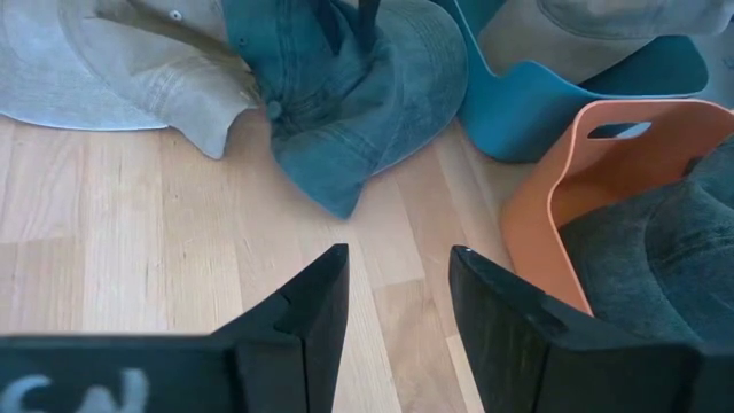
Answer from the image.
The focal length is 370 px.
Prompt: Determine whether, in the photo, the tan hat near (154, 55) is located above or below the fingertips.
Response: Above.

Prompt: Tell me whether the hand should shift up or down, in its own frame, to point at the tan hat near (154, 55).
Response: up

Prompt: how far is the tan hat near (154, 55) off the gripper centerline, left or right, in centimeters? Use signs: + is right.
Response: -16.1

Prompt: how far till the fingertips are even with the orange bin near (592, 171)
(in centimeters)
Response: 24.7

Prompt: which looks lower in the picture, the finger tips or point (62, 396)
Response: Point (62, 396).

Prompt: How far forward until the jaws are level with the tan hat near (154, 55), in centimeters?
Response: 18.5

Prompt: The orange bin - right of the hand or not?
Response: Yep.

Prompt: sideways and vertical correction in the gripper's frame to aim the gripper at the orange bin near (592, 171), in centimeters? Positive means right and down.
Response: [20.4, 3.8]

